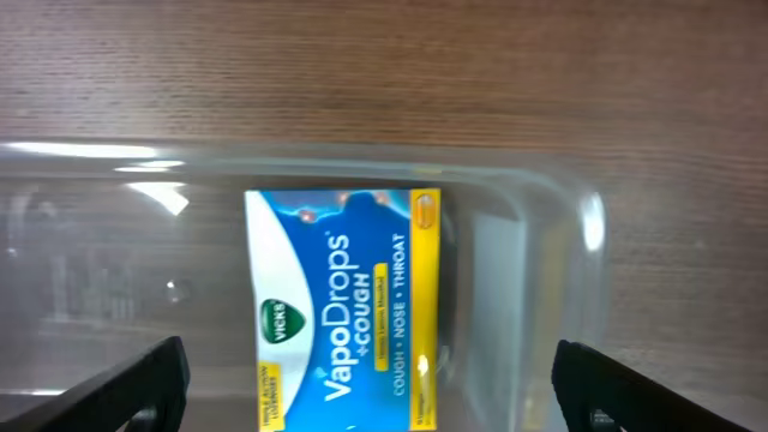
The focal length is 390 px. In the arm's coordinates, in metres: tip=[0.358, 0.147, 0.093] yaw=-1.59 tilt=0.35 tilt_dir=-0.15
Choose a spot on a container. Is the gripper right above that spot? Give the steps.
Container: pixel (124, 246)
Where the gripper would land: (372, 283)
Error right in the image ≈ -0.126 m
Error up in the image ≈ 0.010 m
Image right, in the arm's axes = (cos(yaw), sin(yaw)) = (cos(-1.59), sin(-1.59)) = (-0.019, -1.000)
Image up, in the arm's axes = (-sin(yaw), cos(yaw)) = (1.000, -0.019)
Move = error right × image right + error up × image up = -0.126 × (-0.019, -1.000) + 0.010 × (1.000, -0.019) = (0.012, 0.126) m
Target = tip + move = (0.358, 0.147) + (0.012, 0.126) = (0.370, 0.273) m
Length of the move = √(0.012² + 0.126²) = 0.127 m
Lined up (within 0.02 m)? 0.127 ≥ 0.02, so no
